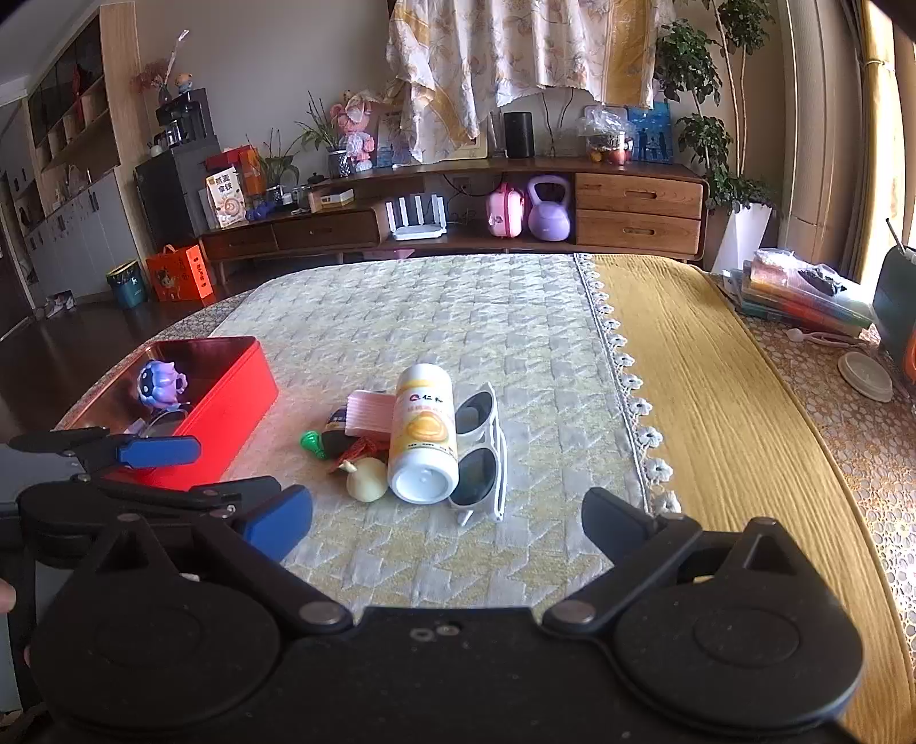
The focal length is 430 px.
The breadth of the white-yellow bottle at x=424, y=450 is about 41 mm.
